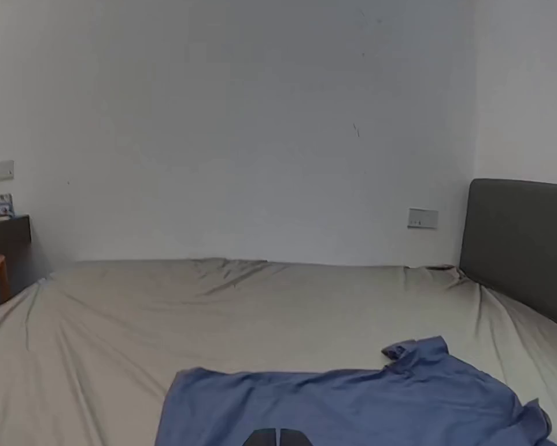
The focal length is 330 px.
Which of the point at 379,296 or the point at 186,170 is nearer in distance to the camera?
the point at 379,296

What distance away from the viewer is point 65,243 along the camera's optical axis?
1.436 meters

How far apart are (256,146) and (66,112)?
0.954 m

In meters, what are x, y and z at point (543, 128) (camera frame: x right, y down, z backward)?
(1.096, -0.459, -1.077)

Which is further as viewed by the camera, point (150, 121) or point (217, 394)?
point (150, 121)

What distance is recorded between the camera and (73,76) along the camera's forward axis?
1.344 metres

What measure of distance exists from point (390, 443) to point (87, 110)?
5.606ft

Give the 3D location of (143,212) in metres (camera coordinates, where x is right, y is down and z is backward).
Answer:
(-0.623, -0.066, -1.459)

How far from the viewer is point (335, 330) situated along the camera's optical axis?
0.833 metres

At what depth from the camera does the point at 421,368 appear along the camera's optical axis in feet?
2.060

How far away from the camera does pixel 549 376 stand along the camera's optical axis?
56.5 centimetres

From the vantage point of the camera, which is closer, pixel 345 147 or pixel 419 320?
pixel 419 320

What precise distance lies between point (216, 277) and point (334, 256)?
0.604 metres

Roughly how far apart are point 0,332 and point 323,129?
145.5 centimetres

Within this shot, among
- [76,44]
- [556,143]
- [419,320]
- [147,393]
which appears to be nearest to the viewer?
[147,393]

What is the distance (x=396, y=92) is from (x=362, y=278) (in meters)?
0.925

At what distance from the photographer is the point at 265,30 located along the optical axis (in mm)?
1415

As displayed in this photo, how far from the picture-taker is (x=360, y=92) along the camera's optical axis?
1487 millimetres

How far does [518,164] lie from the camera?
1243mm

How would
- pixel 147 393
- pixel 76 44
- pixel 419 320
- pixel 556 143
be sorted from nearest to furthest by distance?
pixel 147 393 → pixel 419 320 → pixel 556 143 → pixel 76 44

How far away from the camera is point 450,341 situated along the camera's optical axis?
0.774m

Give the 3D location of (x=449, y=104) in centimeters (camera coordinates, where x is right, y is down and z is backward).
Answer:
(87.1, -65.1, -152.8)

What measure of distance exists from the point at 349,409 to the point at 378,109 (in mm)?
1379
